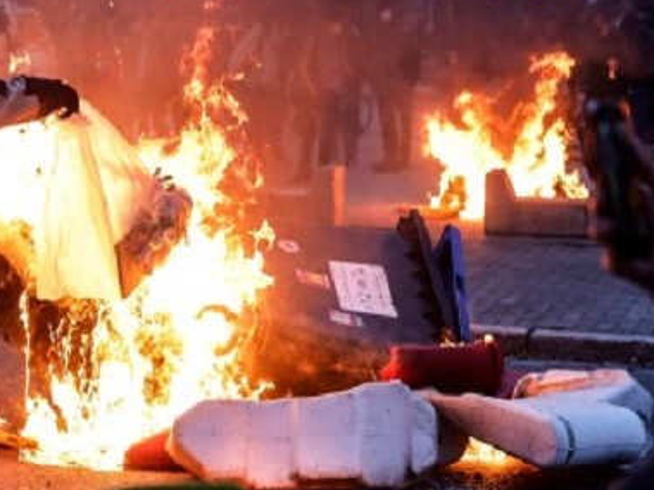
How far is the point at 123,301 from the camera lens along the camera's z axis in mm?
7238

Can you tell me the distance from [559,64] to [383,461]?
41.2ft

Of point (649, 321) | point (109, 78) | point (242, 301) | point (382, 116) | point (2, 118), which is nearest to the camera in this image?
point (2, 118)

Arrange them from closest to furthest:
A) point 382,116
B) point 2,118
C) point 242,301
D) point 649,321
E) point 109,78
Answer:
point 2,118
point 242,301
point 649,321
point 109,78
point 382,116

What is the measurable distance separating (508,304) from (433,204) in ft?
16.8

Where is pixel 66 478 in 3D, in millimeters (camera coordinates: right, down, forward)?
(-1091, 981, 6960)

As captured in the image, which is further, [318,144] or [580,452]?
[318,144]

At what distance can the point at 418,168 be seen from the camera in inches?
846

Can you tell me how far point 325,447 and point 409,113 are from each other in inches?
587

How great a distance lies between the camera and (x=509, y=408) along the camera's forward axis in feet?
22.1

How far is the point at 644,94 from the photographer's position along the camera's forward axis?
20835 millimetres

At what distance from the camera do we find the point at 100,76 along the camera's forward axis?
17.3 m

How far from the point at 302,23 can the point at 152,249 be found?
44.7 ft

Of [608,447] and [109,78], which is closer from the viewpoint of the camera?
[608,447]

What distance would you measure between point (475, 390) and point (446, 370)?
0.18 metres

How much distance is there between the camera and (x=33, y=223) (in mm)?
7035

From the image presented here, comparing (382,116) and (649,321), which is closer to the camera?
(649,321)

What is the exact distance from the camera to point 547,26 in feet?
76.7

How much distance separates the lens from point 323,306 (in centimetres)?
785

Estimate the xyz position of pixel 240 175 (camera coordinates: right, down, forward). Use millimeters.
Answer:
(-501, -406, 9757)

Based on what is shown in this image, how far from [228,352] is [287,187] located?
8131 millimetres

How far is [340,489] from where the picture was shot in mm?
6836

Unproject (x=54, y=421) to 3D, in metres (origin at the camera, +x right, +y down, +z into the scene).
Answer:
(-1.25, 0.81, 7.65)
